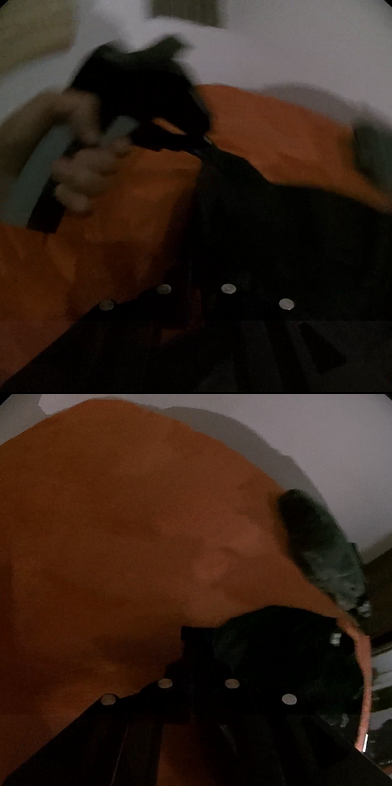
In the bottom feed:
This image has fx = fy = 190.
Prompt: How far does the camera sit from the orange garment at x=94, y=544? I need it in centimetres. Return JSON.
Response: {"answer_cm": 15.6}

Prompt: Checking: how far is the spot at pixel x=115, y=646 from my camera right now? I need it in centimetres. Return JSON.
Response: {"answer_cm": 13.3}

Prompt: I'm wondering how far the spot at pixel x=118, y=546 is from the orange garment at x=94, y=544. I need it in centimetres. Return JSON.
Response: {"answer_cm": 2.4}

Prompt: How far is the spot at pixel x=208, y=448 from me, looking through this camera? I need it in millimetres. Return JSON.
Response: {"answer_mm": 380}

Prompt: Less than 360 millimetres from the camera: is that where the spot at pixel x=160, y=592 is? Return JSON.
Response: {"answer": true}

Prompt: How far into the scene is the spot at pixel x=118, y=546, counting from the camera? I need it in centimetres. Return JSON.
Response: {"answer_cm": 16.8}

